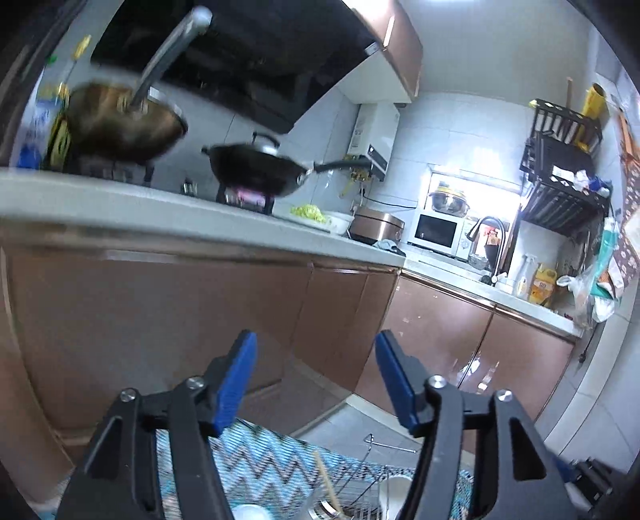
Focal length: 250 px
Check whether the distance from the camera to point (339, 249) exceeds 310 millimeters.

yes

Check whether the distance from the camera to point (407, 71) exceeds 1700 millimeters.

no

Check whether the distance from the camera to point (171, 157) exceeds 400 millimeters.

yes

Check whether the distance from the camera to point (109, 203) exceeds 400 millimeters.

no

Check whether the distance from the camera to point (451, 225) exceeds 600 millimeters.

yes

